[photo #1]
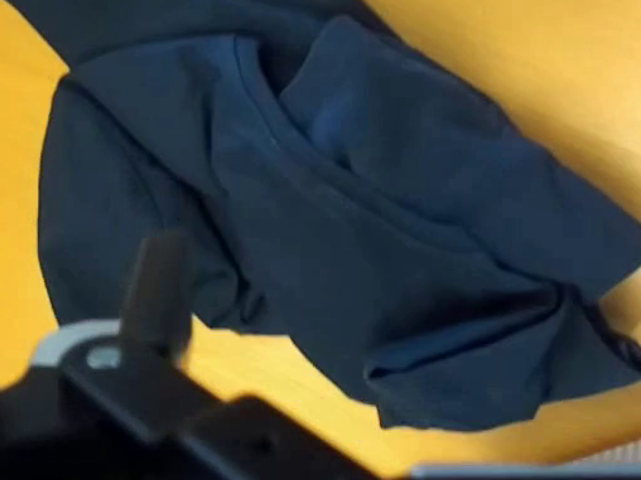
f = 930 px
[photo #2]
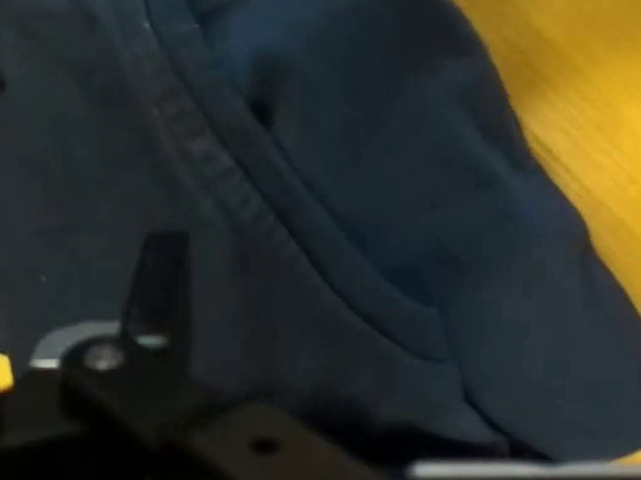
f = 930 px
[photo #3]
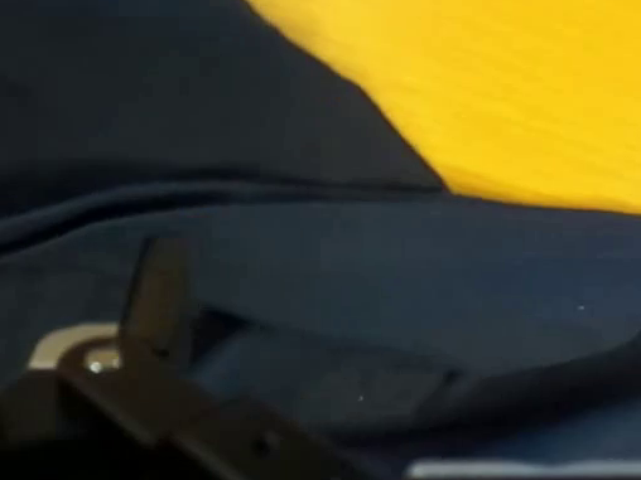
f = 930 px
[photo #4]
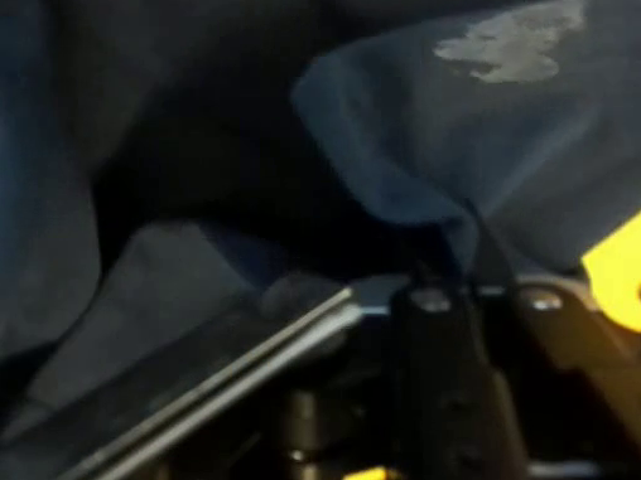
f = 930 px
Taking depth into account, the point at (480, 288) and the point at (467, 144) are 3.2cm apart.
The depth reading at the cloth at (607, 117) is 16.2cm.
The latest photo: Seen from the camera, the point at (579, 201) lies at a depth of 16.8cm.
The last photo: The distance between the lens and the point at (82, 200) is 17.8cm.
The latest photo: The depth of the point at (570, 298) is 13.2cm.
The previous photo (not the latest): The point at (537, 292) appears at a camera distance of 32.7cm.
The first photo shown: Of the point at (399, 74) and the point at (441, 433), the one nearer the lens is the point at (399, 74).
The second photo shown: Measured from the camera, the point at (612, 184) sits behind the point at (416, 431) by 4.3cm.
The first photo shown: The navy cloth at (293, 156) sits 43.6cm from the camera.
